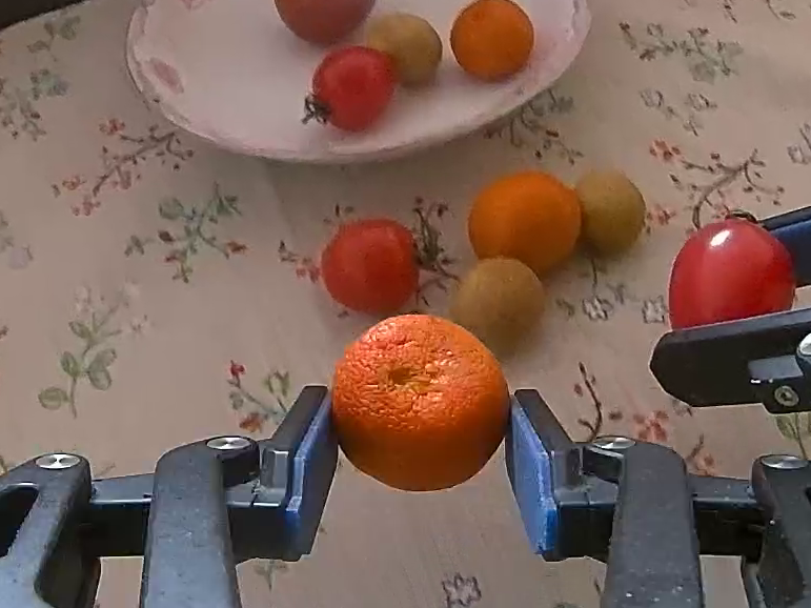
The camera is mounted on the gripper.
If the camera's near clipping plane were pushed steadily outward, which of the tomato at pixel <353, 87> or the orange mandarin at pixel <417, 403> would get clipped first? The orange mandarin.
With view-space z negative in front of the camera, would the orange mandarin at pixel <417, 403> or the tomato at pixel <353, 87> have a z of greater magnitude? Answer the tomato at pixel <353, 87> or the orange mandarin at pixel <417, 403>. The tomato.
